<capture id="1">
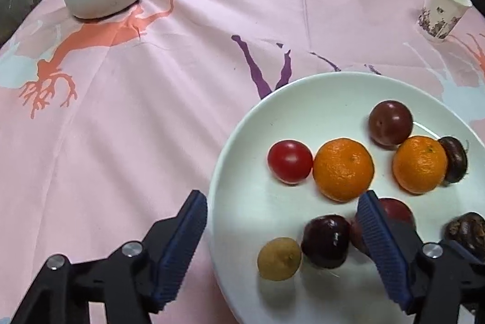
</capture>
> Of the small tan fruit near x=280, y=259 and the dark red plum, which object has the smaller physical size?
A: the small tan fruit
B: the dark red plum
A: the small tan fruit
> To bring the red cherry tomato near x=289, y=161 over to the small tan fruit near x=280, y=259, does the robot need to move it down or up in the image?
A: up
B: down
B: down
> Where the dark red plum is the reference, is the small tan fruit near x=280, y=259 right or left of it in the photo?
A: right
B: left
B: left
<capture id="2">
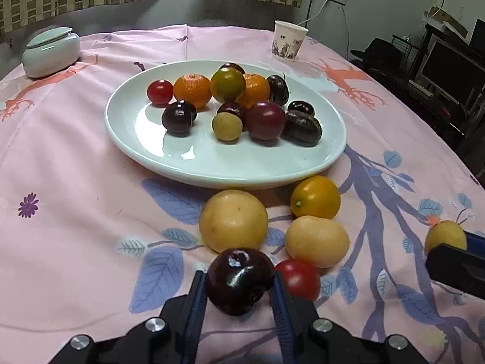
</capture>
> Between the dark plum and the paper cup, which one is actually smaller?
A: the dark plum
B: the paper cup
A: the dark plum
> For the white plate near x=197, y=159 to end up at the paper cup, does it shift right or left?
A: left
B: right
B: right
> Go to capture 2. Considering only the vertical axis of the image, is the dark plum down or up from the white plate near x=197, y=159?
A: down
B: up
A: down
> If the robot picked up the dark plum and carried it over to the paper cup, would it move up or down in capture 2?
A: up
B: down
A: up
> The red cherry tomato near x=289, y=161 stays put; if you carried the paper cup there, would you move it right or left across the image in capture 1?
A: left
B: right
A: left
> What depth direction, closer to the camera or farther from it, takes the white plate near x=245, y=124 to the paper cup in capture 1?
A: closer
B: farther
B: farther
